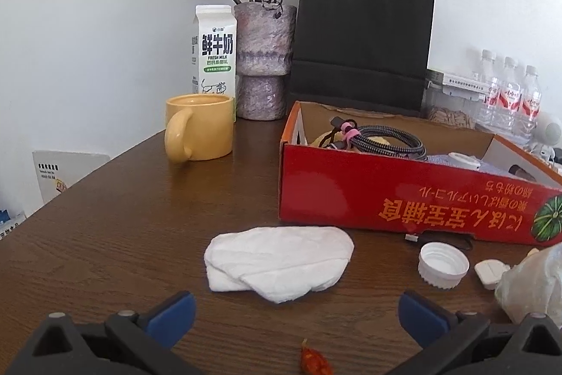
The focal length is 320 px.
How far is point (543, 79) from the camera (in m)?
0.563
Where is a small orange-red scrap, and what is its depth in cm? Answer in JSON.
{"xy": [315, 364], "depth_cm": 14.9}
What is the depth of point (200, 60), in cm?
50.9
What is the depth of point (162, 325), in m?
0.102
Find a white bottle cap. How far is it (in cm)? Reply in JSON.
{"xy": [443, 265], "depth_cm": 22.1}
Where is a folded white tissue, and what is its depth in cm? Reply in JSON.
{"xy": [278, 261], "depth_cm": 22.0}
